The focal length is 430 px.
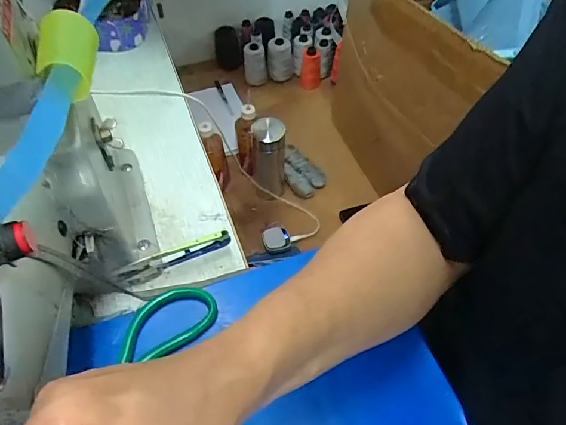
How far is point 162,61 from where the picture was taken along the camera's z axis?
0.64 meters

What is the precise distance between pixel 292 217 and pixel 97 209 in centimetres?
66.3

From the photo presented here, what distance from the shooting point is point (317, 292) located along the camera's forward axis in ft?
0.89

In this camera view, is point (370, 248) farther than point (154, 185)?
No

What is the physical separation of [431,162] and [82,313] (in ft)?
1.15

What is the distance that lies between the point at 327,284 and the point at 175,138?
1.185 feet

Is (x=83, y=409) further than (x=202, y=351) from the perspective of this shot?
No

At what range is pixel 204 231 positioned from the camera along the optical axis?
1.587 feet

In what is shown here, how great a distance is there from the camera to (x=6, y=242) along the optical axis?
18.5 centimetres

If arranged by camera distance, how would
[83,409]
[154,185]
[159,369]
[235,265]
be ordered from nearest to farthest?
[83,409] → [159,369] → [235,265] → [154,185]

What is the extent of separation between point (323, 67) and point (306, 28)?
0.382ft

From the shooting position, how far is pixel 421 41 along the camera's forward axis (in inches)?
28.53

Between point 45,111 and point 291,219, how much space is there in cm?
71.0

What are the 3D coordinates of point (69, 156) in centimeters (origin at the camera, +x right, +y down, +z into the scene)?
(-16.0, -4.2, 31.9)

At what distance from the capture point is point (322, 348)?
0.27 meters

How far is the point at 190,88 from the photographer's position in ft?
3.91

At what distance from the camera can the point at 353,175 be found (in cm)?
103.3

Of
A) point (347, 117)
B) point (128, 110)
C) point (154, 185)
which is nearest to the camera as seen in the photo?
point (154, 185)

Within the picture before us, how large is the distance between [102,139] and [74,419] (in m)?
0.27

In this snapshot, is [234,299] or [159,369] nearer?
[159,369]

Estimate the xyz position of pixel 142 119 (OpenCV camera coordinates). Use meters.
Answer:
(-0.189, -0.125, 0.574)

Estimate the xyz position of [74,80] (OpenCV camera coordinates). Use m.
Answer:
(-0.148, -0.094, 0.301)

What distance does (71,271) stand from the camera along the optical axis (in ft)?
1.01
